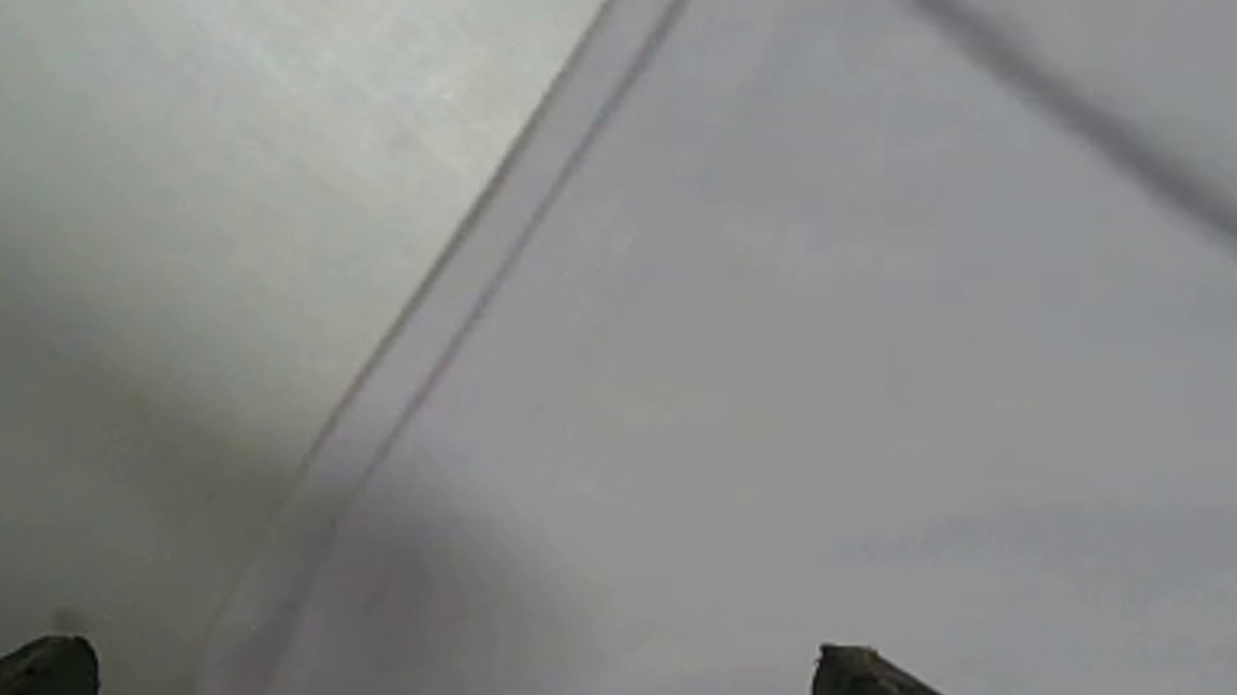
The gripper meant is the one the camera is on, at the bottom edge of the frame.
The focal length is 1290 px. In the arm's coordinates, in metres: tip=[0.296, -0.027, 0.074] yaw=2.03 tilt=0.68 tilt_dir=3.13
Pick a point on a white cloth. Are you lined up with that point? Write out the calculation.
White cloth: at (804, 350)
Going straight down, the gripper lands at: (327, 526)
Gap right in the picture: about 0.085 m
Gap up in the picture: about 0.025 m
Picture right, in the arm's axes = (cos(yaw), sin(yaw)) = (cos(2.03), sin(2.03)) = (-0.443, 0.896)
Picture up, in the arm's axes = (-sin(yaw), cos(yaw)) = (-0.896, -0.443)
Move = gap right * picture right + gap up * picture up = 0.085 * (-0.443, 0.896) + 0.025 * (-0.896, -0.443) = (-0.060, 0.065) m
New position = tip + move = (0.296, -0.027) + (-0.060, 0.065) = (0.236, 0.038) m
Distance to move = sqrt((-0.060)^2 + 0.065^2) = 0.088 m
Lined up (within 0.02 m)? 0.088 >= 0.02, so no
